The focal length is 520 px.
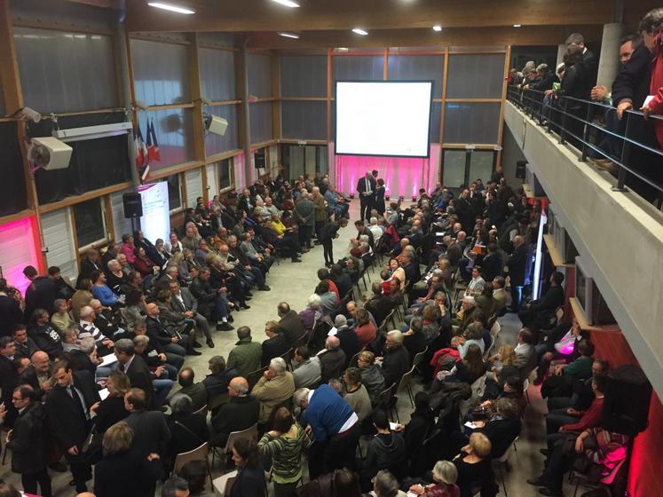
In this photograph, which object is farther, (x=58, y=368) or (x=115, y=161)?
(x=115, y=161)

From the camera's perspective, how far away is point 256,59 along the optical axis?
1667 centimetres

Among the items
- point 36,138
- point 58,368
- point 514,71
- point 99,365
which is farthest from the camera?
point 514,71

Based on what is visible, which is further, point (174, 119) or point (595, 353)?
point (174, 119)

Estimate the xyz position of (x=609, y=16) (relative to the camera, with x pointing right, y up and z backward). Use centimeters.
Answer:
(407, 340, -767)

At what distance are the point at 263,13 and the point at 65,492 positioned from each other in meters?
7.67

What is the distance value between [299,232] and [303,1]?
5.43m

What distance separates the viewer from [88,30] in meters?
9.05

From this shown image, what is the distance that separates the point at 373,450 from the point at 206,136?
10.8 meters

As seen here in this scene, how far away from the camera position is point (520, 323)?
8.72m

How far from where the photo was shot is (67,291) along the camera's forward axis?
24.7 feet

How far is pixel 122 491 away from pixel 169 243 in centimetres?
725

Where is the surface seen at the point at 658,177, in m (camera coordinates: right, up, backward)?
(2.03, 0.44, -3.24)

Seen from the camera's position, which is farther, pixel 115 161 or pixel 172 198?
pixel 172 198

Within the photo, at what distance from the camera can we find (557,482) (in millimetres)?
4934

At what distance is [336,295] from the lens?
7.84 metres

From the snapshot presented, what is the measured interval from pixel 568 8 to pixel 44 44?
8.07 m

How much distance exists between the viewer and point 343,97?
1683cm

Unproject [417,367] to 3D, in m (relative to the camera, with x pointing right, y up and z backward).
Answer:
(1.13, -1.56, -6.84)

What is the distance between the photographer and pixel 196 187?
13320 millimetres

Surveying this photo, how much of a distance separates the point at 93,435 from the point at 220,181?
416 inches

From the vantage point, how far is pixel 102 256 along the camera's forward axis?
29.0 feet

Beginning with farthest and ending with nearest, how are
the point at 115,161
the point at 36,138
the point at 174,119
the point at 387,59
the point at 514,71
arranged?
the point at 387,59 → the point at 514,71 → the point at 174,119 → the point at 115,161 → the point at 36,138
